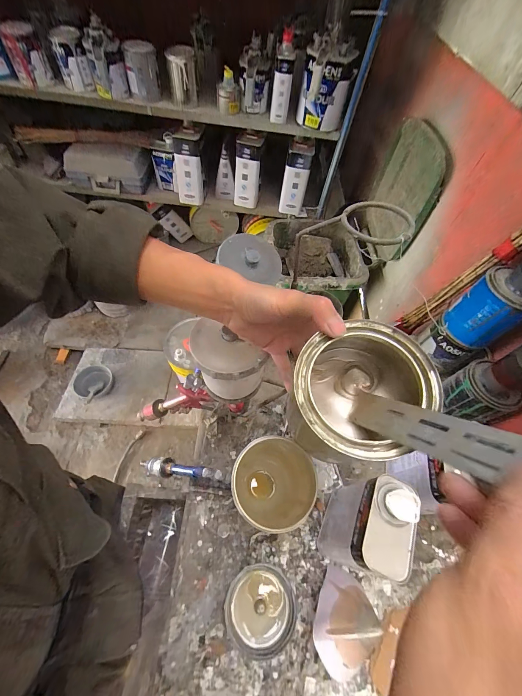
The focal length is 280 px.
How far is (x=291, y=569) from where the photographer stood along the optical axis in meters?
0.47

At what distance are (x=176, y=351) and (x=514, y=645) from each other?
115.9 centimetres

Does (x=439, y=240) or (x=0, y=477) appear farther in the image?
(x=439, y=240)

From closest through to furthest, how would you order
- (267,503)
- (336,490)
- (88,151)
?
(267,503) → (336,490) → (88,151)

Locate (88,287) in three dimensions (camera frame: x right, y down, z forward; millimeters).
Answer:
(-187, -66, 308)

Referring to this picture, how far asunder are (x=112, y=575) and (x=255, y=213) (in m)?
1.41

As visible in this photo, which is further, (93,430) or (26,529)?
(93,430)

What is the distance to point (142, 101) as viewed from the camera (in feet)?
3.46

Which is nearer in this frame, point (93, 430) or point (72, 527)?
point (72, 527)

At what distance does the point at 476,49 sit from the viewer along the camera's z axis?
0.73 m

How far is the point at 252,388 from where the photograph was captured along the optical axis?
0.41m

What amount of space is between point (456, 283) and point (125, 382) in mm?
1469

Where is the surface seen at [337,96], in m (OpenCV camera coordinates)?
(0.237, -0.781, 0.883)

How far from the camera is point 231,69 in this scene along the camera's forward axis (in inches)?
40.01

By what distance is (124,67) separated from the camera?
1005 millimetres

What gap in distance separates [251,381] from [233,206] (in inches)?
47.95

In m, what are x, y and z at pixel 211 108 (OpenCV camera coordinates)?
(-0.179, -0.858, 1.020)

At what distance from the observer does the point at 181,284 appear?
28.2cm

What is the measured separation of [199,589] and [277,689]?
0.16m

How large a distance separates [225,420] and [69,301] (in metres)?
0.38

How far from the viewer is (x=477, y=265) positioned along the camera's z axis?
572 millimetres

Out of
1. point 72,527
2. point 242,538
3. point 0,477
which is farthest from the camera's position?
point 242,538

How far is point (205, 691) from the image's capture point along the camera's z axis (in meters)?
0.39
